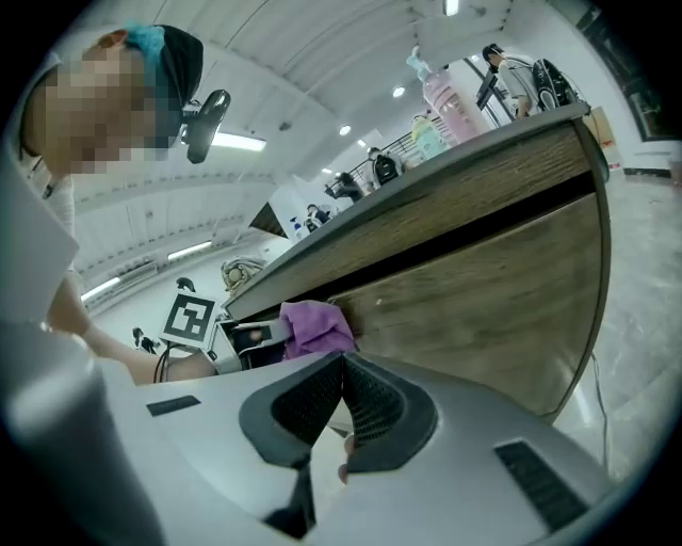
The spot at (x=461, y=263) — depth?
Approximately 14.1 cm.
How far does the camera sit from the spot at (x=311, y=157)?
Somewhere near 306.6 cm.
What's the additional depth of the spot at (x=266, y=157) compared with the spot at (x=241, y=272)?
My estimate is 214.8 cm.
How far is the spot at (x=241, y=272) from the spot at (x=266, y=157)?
Roughly 323.9 cm.
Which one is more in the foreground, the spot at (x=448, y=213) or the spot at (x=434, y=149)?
The spot at (x=448, y=213), by the look of it.
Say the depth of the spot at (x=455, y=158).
Roughly 10.2 cm.
